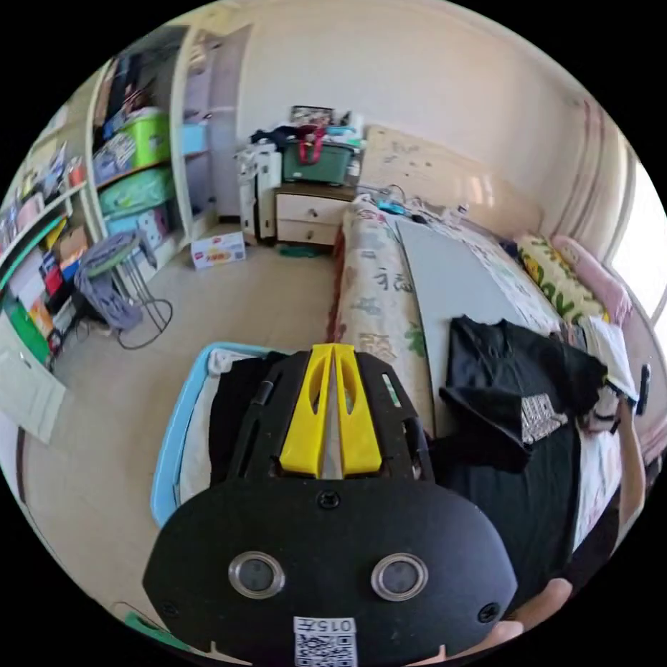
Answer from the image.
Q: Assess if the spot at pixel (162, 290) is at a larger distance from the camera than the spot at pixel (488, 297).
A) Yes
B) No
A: A
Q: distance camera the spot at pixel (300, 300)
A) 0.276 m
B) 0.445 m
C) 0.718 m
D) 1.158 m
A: D
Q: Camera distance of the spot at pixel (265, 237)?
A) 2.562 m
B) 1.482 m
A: B
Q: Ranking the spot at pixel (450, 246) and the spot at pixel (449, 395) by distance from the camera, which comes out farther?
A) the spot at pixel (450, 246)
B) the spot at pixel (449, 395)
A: A
